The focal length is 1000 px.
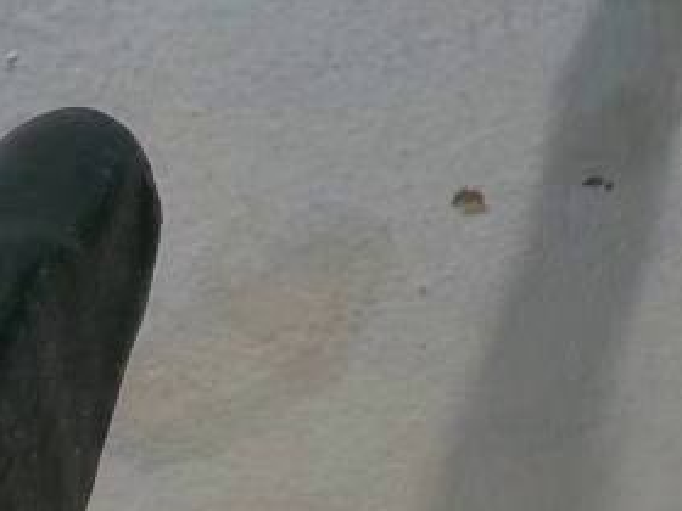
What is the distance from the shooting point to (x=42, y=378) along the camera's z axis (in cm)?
7.2

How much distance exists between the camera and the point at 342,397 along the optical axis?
250 mm

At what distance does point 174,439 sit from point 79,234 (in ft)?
0.56

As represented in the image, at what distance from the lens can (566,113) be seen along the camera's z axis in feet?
0.76

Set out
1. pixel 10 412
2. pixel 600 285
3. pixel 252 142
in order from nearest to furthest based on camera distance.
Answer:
pixel 10 412 < pixel 252 142 < pixel 600 285

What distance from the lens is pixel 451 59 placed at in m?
0.22

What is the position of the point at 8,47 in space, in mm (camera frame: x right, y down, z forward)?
(-65, -41, 193)

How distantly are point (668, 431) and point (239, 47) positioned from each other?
0.17 meters

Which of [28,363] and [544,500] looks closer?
[28,363]

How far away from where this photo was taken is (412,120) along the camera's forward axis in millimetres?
222

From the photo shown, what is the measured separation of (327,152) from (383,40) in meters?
0.03

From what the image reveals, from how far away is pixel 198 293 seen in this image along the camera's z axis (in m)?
0.23

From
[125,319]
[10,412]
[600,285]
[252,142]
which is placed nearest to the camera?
[10,412]

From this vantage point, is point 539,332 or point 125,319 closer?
point 125,319

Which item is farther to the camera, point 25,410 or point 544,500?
point 544,500

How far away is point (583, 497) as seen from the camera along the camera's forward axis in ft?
0.94

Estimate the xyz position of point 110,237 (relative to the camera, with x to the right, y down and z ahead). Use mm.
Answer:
(-20, -2, 86)

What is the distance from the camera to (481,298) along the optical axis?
0.25 metres

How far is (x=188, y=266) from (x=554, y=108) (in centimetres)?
9.2

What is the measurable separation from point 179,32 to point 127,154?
111 mm

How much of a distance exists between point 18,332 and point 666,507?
268mm

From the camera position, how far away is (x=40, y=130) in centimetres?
9.5

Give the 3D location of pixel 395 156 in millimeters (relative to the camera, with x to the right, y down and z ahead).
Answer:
(12, -23, 225)
